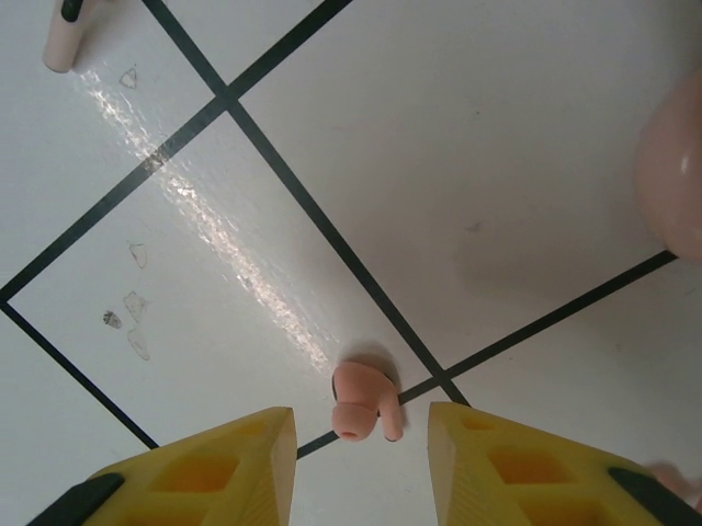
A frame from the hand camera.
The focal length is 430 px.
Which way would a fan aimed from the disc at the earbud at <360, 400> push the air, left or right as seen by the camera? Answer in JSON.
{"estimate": "left"}
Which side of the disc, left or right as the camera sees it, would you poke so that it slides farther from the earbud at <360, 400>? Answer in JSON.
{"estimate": "left"}
